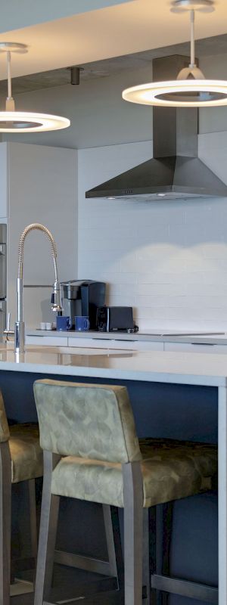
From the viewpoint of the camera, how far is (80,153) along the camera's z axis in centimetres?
758

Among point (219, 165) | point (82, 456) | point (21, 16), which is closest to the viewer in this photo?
point (82, 456)

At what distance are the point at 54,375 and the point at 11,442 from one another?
408 mm

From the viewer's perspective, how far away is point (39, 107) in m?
7.79

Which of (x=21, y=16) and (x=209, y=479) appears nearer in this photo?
(x=209, y=479)

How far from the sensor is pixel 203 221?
6.77 metres

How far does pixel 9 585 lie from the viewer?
335 centimetres

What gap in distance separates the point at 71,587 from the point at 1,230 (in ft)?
12.4

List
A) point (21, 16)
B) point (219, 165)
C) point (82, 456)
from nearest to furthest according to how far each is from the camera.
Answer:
point (82, 456), point (21, 16), point (219, 165)

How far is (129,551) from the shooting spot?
9.35 feet

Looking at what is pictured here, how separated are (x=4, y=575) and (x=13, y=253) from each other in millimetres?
3969

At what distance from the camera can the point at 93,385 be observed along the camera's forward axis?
2.94 metres

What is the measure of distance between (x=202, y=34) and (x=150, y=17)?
0.36 metres

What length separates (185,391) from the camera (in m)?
3.37

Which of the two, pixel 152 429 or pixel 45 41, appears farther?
pixel 45 41

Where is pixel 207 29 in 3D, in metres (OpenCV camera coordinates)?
(0.44, -1.28, 4.38)

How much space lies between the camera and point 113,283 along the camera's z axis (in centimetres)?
737

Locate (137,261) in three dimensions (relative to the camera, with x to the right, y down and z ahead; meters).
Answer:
(0.19, -0.32, 7.22)

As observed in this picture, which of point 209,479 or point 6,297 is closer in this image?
point 209,479

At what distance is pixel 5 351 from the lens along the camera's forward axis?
421 cm

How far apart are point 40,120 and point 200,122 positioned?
2.77 metres

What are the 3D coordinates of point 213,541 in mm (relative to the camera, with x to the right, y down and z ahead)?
(355, 854, 3314)

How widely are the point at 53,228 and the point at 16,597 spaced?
165 inches
